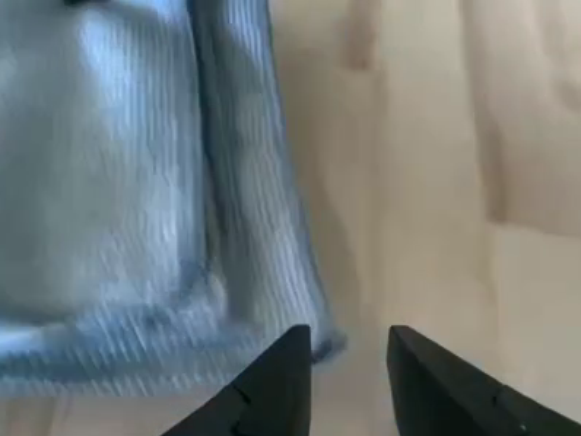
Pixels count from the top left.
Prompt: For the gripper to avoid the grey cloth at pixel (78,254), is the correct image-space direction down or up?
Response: down

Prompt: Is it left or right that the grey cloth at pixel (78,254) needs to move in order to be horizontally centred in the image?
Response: right

